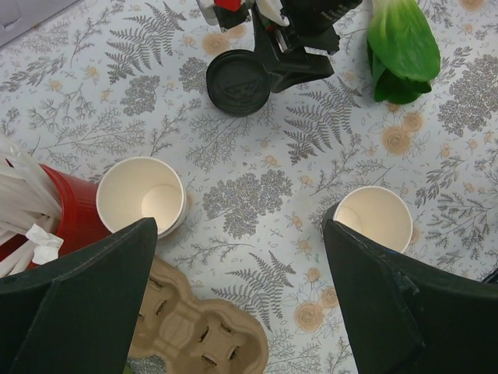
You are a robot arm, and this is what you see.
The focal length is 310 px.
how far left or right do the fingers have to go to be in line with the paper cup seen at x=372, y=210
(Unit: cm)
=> 16.4 to the right
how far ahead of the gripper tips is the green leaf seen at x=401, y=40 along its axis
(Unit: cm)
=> 33.9
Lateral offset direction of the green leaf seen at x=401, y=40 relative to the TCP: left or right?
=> right
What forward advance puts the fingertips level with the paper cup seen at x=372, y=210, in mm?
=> 145
